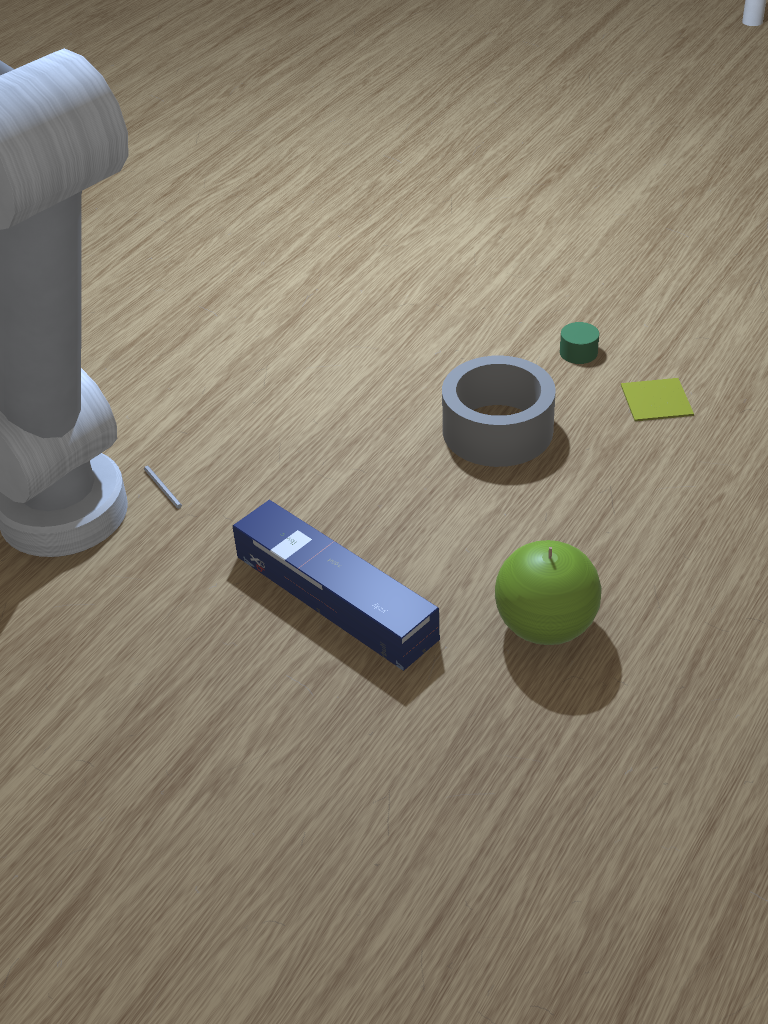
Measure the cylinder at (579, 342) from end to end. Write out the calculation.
Physical size ≈ 4.2 cm
Endpoints: (579, 322), (579, 363)
Size in the image = 363 - 322 = 41 px
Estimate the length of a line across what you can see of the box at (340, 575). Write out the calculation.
Physical size ≈ 5.4 cm
Endpoints: (317, 610), (354, 554)
Size in the image = √((354 - 317)² + (610 - 554)²) = 67 px
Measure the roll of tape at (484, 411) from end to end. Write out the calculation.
Physical size ≈ 9.8 cm
Endpoints: (442, 411), (553, 411)
Size in the image = 553 - 442 = 111 px
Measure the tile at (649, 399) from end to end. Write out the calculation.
Physical size ≈ 5.7 cm
Endpoints: (627, 402), (686, 396)
Size in the image = √((686 - 627)² + (402 - 396)²) = 59 px
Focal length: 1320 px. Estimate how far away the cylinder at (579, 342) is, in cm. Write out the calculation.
Depth = focal length × physical size / size in the image = 1320 × 4.2 / 41 = 135.2 cm
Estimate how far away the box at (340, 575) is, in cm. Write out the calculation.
Depth = focal length × physical size / size in the image = 1320 × 5.4 / 67 = 106.4 cm
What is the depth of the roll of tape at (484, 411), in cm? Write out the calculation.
Depth = focal length × physical size / size in the image = 1320 × 9.8 / 111 = 116.5 cm
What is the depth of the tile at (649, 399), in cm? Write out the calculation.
Depth = focal length × physical size / size in the image = 1320 × 5.7 / 59 = 127.5 cm
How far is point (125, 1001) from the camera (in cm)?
81.8
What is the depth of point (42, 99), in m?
0.808
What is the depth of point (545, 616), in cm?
97.0
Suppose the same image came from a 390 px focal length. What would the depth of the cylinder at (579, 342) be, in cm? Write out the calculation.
Depth = focal length × physical size / size in the image = 390 × 4.2 / 41 = 40.0 cm
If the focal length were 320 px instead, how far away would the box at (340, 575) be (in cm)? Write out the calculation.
Depth = focal length × physical size / size in the image = 320 × 5.4 / 67 = 25.8 cm
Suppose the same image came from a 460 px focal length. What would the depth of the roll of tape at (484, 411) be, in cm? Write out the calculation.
Depth = focal length × physical size / size in the image = 460 × 9.8 / 111 = 40.6 cm
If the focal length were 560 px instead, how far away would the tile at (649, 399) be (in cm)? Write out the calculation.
Depth = focal length × physical size / size in the image = 560 × 5.7 / 59 = 54.1 cm
